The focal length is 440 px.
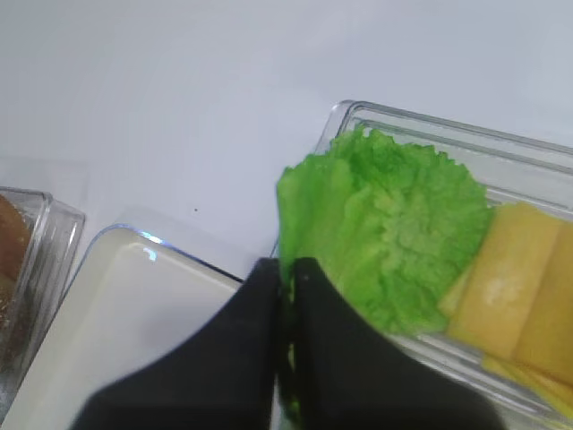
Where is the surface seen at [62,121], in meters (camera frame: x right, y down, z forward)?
(-0.232, -0.082, 0.450)

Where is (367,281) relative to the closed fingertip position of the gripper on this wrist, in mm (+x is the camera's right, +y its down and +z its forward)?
(46, 22, 133)

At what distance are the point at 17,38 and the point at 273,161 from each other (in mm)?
377

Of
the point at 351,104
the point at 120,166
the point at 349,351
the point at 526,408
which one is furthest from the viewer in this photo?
the point at 120,166

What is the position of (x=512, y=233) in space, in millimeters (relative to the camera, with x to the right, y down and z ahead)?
(128, 18, 252)

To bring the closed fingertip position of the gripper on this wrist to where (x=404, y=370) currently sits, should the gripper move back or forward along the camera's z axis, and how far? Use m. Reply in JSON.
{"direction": "back", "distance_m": 0.058}

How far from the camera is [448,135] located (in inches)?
11.74

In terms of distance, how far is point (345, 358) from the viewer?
6.9 centimetres

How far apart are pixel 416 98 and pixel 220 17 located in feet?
0.683

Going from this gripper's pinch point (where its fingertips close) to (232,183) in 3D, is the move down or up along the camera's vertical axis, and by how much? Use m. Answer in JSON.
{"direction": "up", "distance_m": 0.040}

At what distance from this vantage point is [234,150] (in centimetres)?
37.1

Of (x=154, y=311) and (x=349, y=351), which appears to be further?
(x=154, y=311)

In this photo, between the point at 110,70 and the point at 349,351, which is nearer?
the point at 349,351

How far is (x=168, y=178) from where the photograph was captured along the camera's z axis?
1.268 feet

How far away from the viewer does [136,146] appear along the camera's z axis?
40.8 centimetres

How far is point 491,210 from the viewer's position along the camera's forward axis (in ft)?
0.860

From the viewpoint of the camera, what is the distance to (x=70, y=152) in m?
0.434

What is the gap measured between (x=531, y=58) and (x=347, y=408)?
328 mm

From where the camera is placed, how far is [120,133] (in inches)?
16.53

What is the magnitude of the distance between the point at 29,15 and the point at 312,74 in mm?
376

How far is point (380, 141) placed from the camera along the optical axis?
0.930 ft

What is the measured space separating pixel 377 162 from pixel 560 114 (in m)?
0.128

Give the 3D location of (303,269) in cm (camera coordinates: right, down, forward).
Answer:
(0.4, 1.7, 10.9)

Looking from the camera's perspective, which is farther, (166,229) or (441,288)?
(166,229)

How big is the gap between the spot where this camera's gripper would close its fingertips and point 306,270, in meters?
0.017

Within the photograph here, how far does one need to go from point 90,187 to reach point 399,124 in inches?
11.43

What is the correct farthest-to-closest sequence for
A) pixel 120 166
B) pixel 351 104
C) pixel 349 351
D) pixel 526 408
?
pixel 120 166, pixel 351 104, pixel 526 408, pixel 349 351
